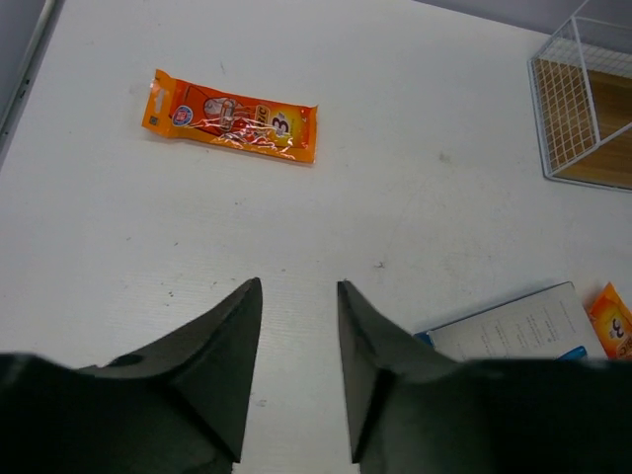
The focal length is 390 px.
How far is the orange packet at (183,109) beyond where the jaws currently end, along the gripper axis? Give it in centimetres. Number only. 28.7
Side of the orange packet at (183,109) with respect to the end effector: left or right? left
